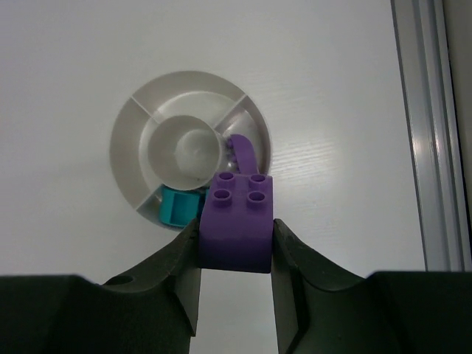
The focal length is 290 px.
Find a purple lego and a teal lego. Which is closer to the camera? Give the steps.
Purple lego: pixel (236, 221), depth ≈ 12.4 cm
Teal lego: pixel (177, 206), depth ≈ 27.5 cm
Comparison: 12.4 < 27.5
Closer to the camera: purple lego
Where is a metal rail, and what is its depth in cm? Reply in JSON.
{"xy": [424, 133], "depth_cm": 35.9}
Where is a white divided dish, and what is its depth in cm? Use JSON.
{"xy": [127, 140], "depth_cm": 29.2}
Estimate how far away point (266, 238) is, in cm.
12.0
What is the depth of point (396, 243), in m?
0.358
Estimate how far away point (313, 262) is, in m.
0.086
